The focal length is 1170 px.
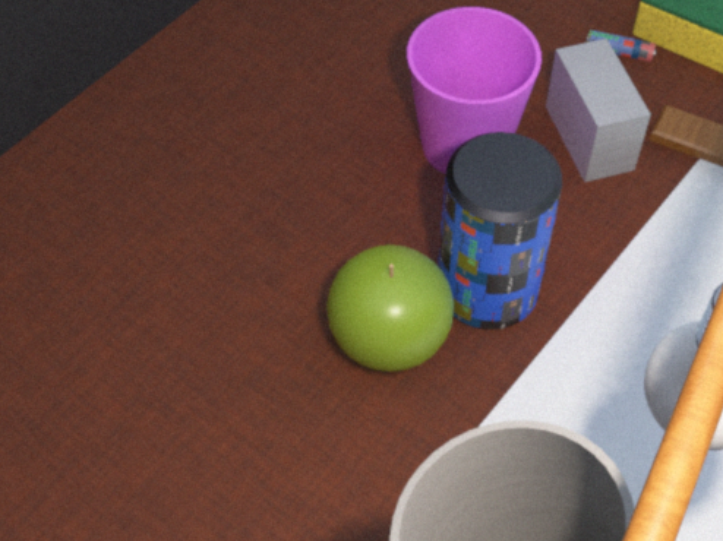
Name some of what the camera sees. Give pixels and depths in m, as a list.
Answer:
- battery [625, 46]: 0.857 m
- cup [470, 70]: 0.805 m
- can [498, 227]: 0.641 m
- sponge [709, 15]: 0.836 m

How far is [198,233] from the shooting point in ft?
2.56

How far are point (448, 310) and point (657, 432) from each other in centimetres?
14.6

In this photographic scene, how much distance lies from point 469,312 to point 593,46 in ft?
0.71

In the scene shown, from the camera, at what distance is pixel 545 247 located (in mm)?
681

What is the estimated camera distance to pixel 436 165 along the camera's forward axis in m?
0.81

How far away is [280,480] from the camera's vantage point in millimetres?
682

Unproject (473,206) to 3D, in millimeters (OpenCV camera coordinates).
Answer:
(62, -35, 640)

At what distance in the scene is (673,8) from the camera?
2.758ft

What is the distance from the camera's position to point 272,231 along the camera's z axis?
2.561 ft

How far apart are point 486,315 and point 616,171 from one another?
163mm

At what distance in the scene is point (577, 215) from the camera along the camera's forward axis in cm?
78.6

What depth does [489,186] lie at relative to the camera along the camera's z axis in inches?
25.46

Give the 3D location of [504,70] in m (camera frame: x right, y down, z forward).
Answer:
(0.098, -0.137, 0.792)
